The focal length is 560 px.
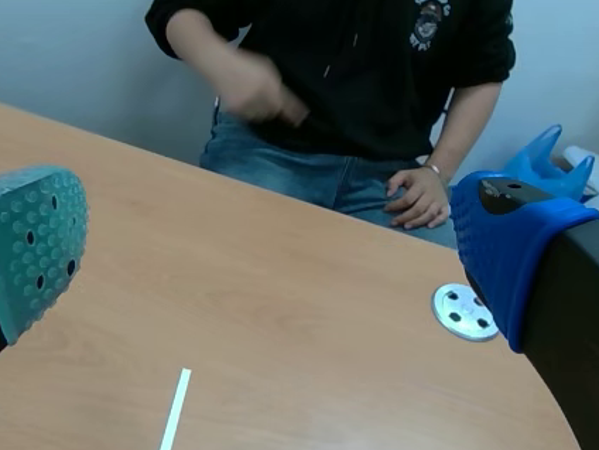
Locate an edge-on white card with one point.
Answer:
(168,436)

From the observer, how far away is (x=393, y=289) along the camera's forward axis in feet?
1.96

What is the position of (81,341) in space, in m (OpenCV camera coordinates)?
(-0.183, 0.097, 0.480)

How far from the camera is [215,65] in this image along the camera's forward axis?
853 millimetres

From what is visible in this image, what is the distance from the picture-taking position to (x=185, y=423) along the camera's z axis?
44.5cm

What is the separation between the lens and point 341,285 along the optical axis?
0.59m

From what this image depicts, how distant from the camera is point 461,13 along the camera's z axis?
873mm

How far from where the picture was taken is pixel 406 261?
63.6 centimetres

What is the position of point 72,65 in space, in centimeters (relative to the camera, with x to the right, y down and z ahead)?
(-45.2, -31.7, 109.0)

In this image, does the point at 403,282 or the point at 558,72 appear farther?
the point at 558,72

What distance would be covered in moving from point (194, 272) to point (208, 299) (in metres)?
0.04

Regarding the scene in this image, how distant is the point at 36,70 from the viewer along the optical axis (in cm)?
108.1

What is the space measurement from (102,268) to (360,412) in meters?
0.28

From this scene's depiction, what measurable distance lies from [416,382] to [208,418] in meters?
0.19

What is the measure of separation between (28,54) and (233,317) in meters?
0.82

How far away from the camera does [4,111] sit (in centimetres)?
70.1

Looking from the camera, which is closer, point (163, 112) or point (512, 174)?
point (163, 112)

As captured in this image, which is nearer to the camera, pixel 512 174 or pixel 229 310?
pixel 229 310
